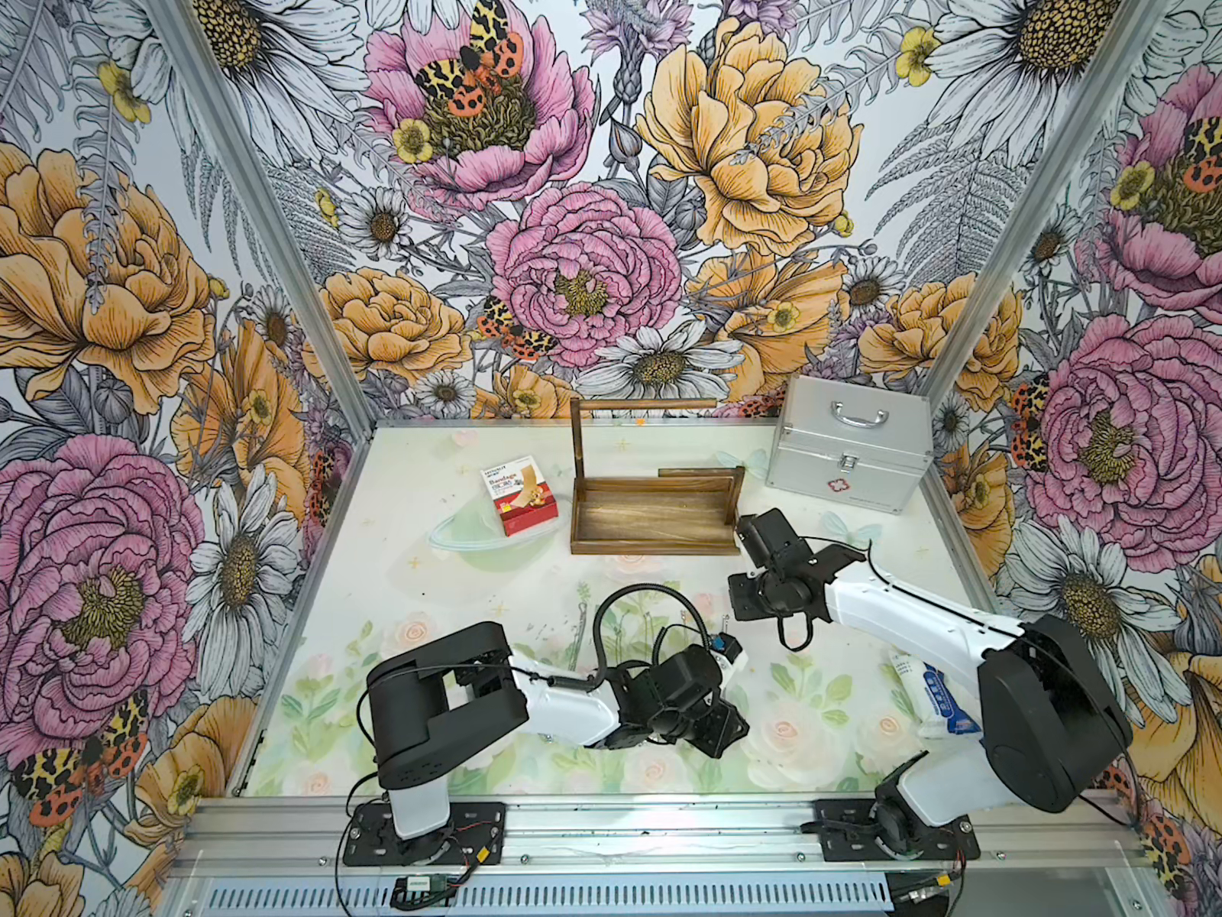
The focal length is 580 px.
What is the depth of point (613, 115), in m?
0.829
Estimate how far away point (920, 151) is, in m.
0.866
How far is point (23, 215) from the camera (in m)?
0.551
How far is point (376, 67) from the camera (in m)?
0.782
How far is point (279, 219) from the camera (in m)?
0.923
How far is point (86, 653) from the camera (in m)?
0.617
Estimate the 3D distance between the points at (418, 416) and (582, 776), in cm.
81.3
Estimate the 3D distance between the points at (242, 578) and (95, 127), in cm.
58.2
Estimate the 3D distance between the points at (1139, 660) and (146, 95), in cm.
142.9
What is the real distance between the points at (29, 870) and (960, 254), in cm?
144.4
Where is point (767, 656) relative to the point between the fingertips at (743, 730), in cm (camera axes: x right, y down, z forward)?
6.0, -7.3, 10.6
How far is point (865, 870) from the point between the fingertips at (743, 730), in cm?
21.2
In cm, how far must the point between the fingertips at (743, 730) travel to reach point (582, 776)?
23.4
